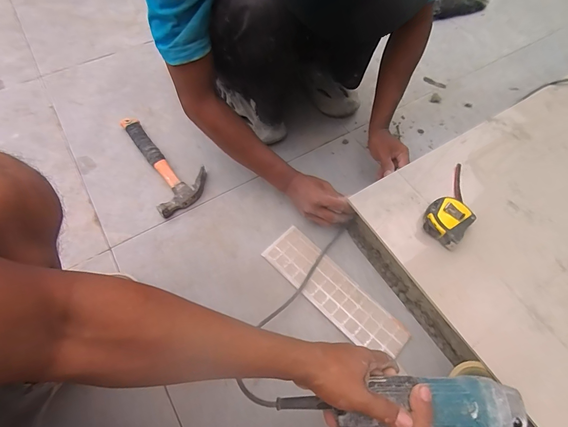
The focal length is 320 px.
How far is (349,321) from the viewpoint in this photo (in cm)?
56.5

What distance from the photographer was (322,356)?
0.34 metres

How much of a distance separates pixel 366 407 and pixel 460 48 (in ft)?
3.41

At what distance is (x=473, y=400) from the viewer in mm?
371

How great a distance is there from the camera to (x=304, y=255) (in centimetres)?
62.6

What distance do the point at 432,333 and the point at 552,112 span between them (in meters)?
0.56

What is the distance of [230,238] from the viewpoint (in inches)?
25.51

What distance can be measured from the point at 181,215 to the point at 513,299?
614 millimetres

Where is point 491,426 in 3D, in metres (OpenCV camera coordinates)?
(0.235, 0.240, 0.361)

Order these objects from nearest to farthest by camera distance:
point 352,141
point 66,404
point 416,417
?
1. point 416,417
2. point 66,404
3. point 352,141

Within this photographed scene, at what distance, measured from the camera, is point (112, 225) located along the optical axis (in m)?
0.65

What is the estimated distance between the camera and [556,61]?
0.92 metres

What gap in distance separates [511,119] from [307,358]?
0.69 metres

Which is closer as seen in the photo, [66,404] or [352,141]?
[66,404]

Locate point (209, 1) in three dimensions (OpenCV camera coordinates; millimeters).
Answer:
(-100, -283, 427)

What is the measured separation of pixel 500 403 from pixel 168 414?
466 mm

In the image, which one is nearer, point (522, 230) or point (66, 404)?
point (66, 404)

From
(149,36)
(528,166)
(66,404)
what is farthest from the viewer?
(149,36)

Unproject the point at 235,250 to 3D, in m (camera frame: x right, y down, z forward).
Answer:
(-0.096, 0.073, 0.635)

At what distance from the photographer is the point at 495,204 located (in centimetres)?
58.6

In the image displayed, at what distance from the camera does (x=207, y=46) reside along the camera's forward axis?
47.2 centimetres

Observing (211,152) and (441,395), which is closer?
(441,395)

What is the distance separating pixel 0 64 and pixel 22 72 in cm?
9.8
